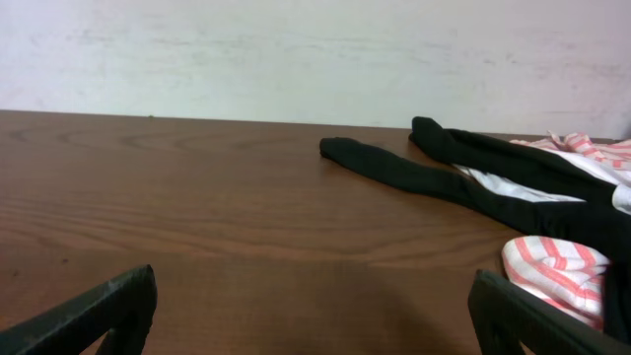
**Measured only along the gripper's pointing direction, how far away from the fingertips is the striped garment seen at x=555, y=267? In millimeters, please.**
145 millimeters

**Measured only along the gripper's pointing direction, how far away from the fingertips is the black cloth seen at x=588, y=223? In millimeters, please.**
196 millimeters

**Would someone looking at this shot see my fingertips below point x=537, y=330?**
No

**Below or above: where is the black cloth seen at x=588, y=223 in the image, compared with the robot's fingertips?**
Above

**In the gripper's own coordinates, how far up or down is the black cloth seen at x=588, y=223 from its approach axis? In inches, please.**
Down: 4.0 inches

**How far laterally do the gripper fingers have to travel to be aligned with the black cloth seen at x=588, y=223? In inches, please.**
Right: 10.7 inches

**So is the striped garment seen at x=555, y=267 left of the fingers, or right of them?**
Right

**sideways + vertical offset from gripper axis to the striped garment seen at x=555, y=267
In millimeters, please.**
Right: 208 millimeters, down: 114 millimeters

